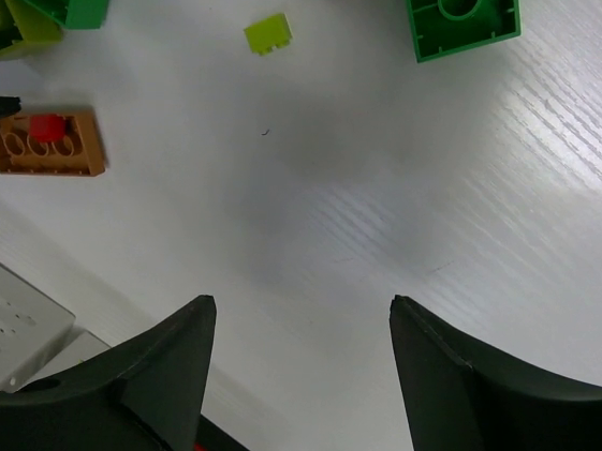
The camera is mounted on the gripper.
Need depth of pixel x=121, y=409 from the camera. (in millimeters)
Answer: 73 millimetres
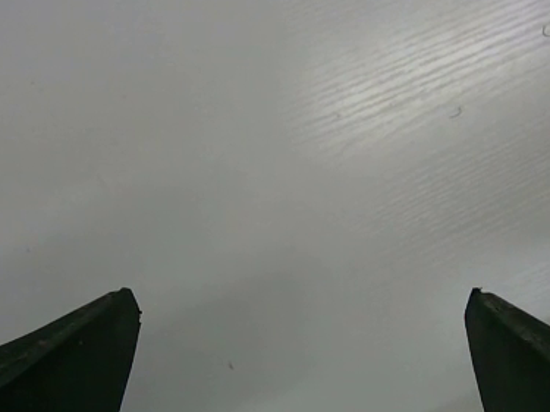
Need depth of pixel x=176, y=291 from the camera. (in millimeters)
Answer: 340 millimetres
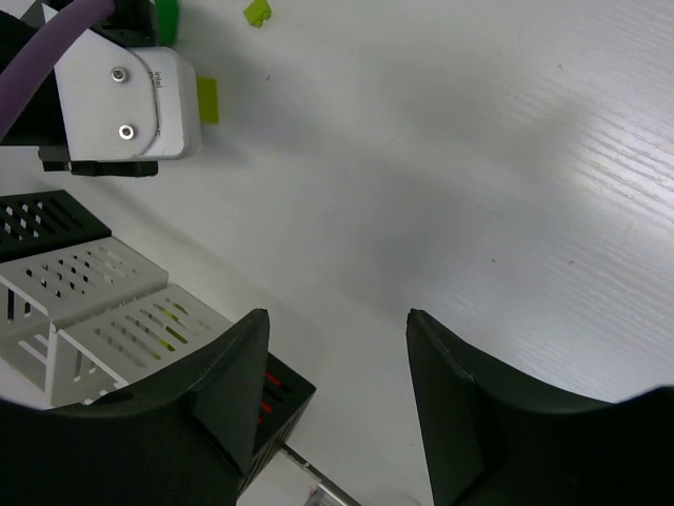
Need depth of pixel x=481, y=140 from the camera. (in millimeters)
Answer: 233 millimetres
